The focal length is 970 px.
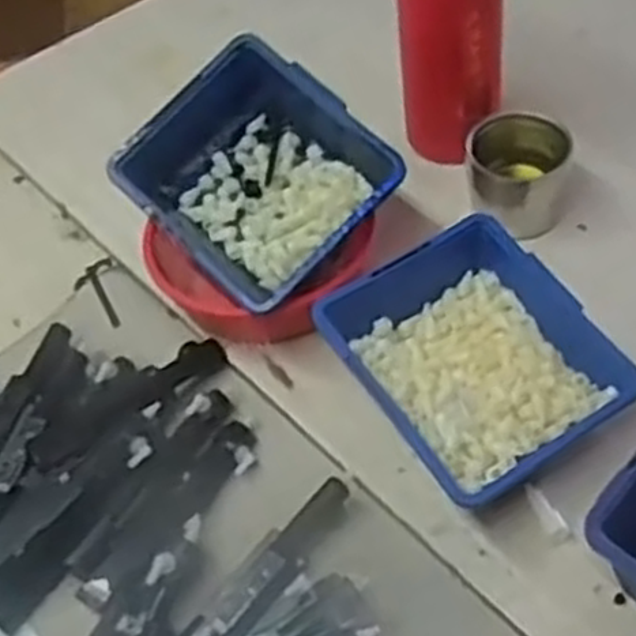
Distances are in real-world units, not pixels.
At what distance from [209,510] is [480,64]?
0.985ft

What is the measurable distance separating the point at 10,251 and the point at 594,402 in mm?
402

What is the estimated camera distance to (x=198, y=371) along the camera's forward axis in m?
0.570

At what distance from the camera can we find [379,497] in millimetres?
507

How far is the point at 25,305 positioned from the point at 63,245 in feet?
0.165

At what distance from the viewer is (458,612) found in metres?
0.463

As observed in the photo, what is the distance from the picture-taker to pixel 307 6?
76.6cm

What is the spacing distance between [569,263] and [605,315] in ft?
0.142

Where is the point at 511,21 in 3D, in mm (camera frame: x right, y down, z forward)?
(152, -232, 746)

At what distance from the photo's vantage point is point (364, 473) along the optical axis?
519 mm

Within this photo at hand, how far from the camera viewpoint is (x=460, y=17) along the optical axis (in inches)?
21.95

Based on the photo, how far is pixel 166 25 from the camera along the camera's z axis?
763 mm

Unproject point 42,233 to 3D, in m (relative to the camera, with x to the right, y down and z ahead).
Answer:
(-0.183, -0.057, 0.678)

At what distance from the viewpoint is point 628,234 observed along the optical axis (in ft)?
1.952

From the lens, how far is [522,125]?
0.597m

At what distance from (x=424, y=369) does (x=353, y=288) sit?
0.058m

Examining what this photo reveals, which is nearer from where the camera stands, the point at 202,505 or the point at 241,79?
the point at 202,505

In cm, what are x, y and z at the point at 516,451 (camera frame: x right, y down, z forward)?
(10.3, 6.9, 49.3)

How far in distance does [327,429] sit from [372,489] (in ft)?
0.154
